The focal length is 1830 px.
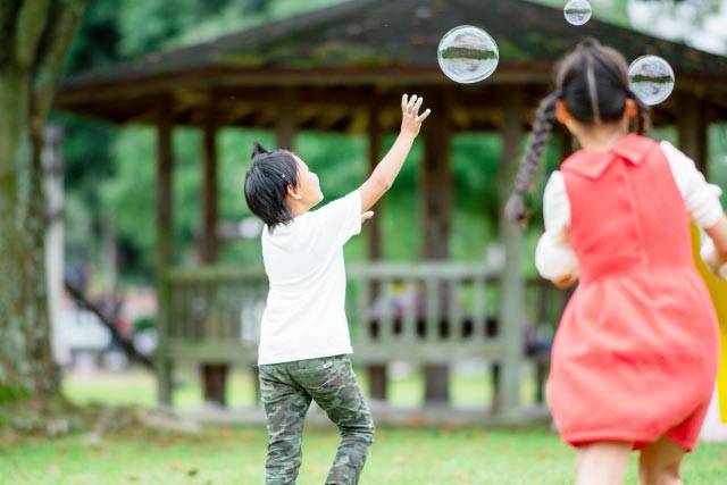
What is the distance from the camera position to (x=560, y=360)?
17.6 feet

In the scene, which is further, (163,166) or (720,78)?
(163,166)

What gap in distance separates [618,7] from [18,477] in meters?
18.4

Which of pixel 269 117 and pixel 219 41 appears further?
pixel 269 117

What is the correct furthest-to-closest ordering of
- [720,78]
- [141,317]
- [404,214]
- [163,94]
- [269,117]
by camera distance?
[141,317]
[404,214]
[269,117]
[163,94]
[720,78]

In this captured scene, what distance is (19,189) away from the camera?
15562mm

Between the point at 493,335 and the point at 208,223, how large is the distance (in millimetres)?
3833

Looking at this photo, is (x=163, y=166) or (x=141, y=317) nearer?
(x=163, y=166)

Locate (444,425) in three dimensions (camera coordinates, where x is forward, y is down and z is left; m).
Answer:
(18.12, 1.81, -0.80)

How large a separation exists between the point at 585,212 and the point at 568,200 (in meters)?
0.06

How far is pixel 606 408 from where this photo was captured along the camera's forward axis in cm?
517

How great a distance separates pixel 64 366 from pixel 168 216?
14.1 meters

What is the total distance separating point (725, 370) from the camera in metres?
7.60

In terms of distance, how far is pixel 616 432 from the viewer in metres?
5.15

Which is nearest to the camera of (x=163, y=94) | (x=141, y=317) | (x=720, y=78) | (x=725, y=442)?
(x=725, y=442)

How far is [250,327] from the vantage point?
1937 centimetres

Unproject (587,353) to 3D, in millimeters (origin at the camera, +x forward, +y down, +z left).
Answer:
(5277, 320, -646)

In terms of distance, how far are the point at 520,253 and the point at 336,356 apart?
10465 mm

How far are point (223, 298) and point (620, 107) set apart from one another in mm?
13640

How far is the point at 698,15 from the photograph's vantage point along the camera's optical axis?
2971cm

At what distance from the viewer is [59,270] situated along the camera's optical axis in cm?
3010

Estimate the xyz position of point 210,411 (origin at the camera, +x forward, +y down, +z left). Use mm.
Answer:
(19184, 1770, 1598)

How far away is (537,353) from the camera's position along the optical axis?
65.6ft
